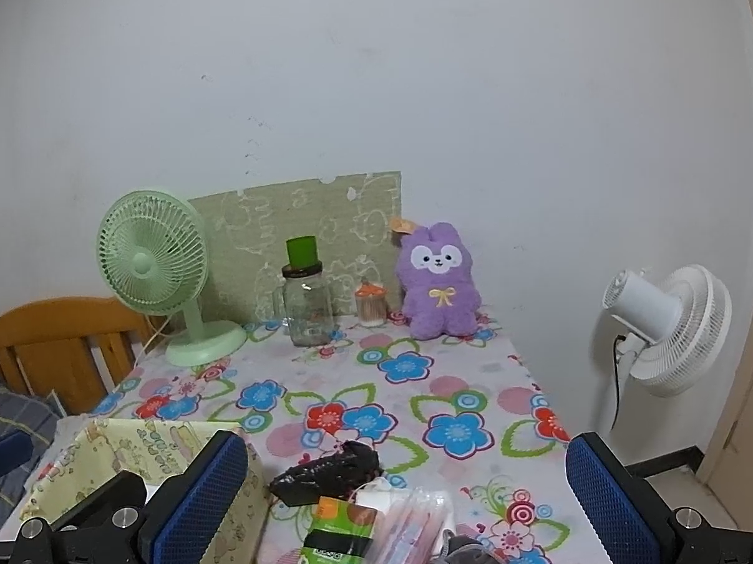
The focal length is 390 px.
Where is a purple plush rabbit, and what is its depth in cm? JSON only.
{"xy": [442, 301], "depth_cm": 65.5}
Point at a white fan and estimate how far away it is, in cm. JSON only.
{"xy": [677, 321], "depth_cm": 62.5}
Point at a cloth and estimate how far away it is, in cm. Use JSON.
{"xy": [456, 417], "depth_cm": 46.6}
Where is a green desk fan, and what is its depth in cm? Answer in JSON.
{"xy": [151, 237], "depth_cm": 48.9}
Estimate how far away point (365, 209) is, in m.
0.73
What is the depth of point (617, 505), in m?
0.08
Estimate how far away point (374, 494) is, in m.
0.32
